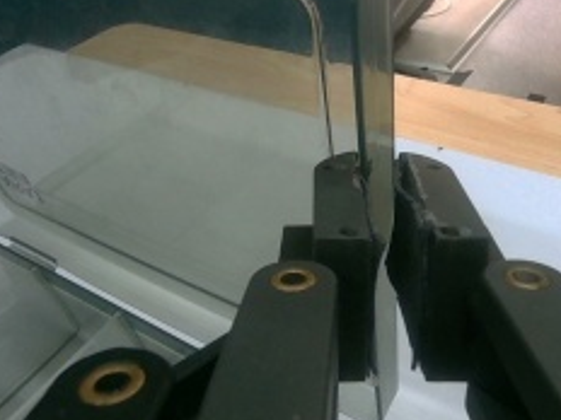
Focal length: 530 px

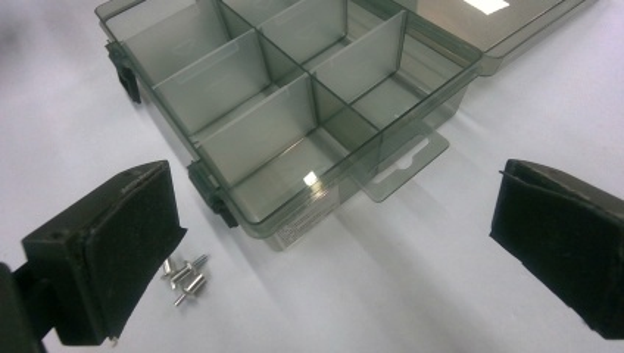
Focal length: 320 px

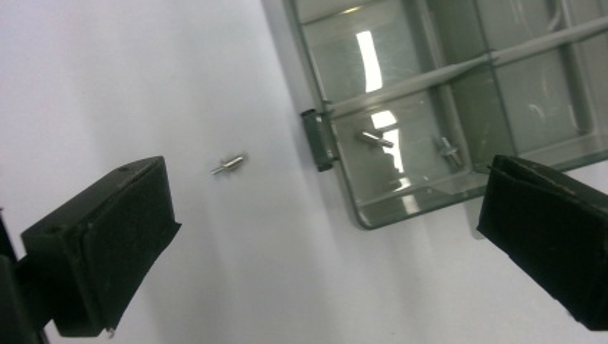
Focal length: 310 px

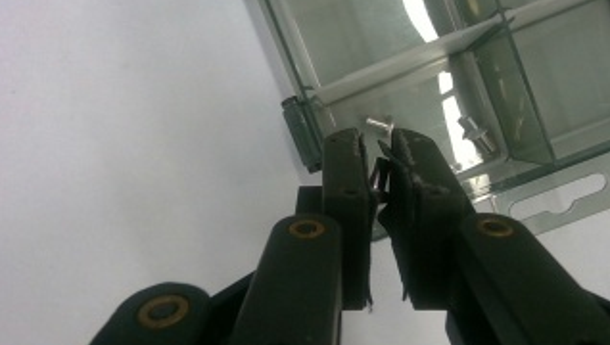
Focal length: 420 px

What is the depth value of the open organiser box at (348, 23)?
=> approx. 0.163 m
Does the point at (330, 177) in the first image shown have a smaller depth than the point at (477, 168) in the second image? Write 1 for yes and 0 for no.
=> 1
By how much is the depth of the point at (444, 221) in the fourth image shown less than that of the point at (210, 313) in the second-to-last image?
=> 0.094 m
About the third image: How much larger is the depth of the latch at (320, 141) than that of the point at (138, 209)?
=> approx. 0.053 m
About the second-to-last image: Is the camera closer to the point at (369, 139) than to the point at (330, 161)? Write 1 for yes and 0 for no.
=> 0
